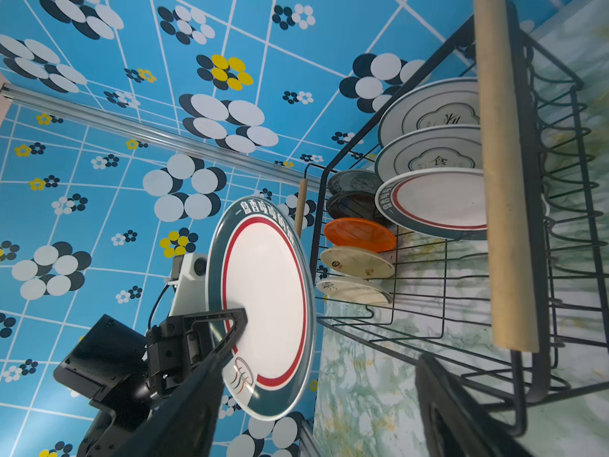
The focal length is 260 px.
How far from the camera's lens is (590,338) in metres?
0.226

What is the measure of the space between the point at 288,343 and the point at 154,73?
629 millimetres

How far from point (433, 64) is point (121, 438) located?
0.371m

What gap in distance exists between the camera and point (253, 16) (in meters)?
0.418

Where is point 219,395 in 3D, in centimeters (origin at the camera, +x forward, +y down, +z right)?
(9.2, 5.4, -2.9)

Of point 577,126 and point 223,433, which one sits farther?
point 223,433

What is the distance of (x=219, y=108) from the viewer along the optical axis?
0.651 meters

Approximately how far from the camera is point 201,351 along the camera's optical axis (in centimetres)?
28.5

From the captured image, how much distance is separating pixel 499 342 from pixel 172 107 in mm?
790

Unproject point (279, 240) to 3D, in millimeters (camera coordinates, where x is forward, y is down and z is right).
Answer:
(227, 9, -20)

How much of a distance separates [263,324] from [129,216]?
2.257 ft

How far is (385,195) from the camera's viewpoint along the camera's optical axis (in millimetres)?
324

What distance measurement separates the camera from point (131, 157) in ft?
2.548

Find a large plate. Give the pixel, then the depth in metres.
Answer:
(264, 301), 0.253 metres

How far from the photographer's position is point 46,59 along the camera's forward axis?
595mm

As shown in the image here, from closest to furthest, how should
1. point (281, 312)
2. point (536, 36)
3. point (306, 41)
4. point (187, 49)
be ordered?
1. point (281, 312)
2. point (536, 36)
3. point (306, 41)
4. point (187, 49)

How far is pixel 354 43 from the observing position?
1.405 ft

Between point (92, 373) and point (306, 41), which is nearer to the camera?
point (92, 373)
